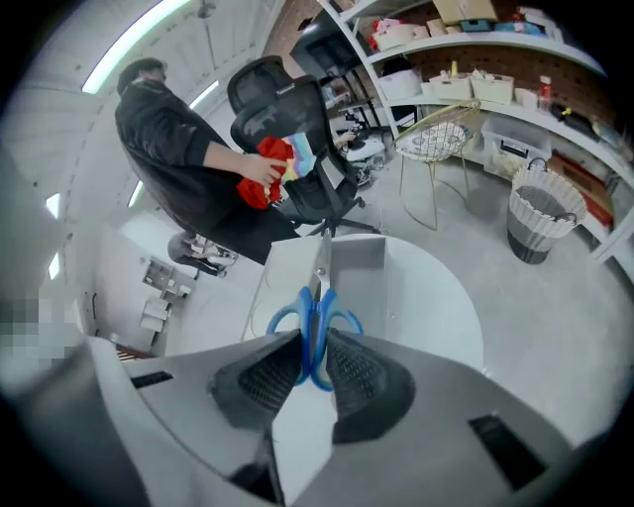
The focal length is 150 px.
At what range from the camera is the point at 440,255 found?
74.4cm

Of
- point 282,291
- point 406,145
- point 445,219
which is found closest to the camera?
point 282,291

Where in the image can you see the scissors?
(314, 297)

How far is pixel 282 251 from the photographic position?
1.062 feet

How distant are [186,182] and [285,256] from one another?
0.367m

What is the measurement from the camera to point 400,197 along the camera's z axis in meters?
1.084

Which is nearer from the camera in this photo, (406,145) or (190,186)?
(190,186)

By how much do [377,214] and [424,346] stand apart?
44.26 inches

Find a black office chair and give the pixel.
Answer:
(291, 108)

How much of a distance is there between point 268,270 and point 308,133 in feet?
2.019

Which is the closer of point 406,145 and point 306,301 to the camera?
point 306,301

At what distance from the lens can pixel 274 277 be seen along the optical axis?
299mm

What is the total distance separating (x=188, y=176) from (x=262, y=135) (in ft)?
0.984

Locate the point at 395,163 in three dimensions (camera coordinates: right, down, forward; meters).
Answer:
(0.817, -0.952, 1.292)

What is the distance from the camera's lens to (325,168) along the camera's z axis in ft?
2.174

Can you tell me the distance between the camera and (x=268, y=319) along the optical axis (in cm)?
25.4

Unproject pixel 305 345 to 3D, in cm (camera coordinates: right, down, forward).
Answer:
(-0.7, 6.2, 9.6)

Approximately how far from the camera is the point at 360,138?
1334mm

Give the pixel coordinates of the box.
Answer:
[361, 261]

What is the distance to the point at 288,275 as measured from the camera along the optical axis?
0.916 feet
